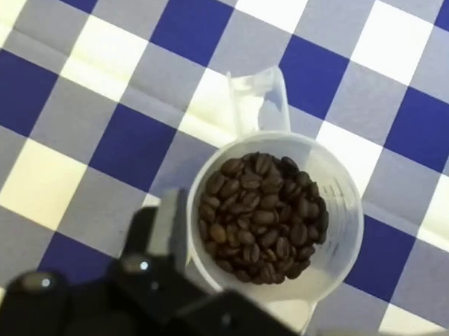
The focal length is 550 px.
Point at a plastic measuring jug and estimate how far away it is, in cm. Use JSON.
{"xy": [288, 299], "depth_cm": 27.2}
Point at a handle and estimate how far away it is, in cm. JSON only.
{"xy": [258, 92], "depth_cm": 34.4}
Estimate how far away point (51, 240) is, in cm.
32.8
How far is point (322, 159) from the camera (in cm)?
27.8
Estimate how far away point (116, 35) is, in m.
0.345
